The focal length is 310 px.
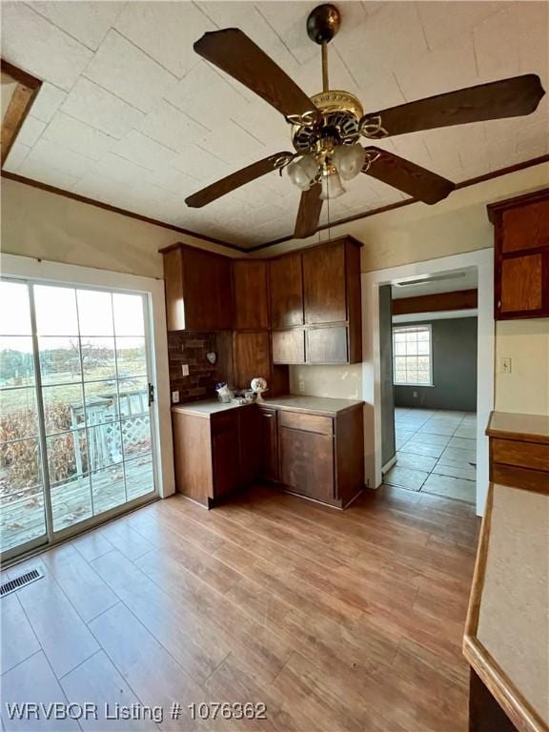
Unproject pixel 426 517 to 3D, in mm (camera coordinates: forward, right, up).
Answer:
(2635, 1300, -1292)

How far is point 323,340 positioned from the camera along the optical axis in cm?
305

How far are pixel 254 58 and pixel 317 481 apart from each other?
2.83 meters

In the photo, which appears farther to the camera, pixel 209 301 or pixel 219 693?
pixel 209 301

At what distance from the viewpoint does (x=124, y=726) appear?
1.25 m

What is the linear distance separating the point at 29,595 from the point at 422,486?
3.32 m

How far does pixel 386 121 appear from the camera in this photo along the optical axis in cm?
110

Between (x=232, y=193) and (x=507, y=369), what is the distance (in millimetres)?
2543

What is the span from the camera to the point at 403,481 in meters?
3.31

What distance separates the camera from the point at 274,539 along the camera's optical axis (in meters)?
2.38

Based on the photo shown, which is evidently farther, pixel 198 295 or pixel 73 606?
pixel 198 295

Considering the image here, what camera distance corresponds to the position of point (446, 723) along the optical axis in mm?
1203

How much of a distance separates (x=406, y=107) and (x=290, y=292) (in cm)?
220

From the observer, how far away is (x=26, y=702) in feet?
4.43

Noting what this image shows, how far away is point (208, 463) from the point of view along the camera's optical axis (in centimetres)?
285

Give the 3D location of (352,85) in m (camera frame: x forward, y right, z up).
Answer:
(1.47, 0.37, 1.34)

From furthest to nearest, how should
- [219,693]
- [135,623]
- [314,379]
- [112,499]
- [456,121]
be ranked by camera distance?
1. [314,379]
2. [112,499]
3. [135,623]
4. [219,693]
5. [456,121]

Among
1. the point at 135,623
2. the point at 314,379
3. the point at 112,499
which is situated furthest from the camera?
the point at 314,379

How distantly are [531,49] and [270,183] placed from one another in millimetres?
1522

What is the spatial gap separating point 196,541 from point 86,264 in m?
2.38

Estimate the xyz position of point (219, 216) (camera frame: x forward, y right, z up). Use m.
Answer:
(2.92, -0.52, 1.41)

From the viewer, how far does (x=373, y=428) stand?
10.2 feet

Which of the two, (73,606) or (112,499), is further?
(112,499)
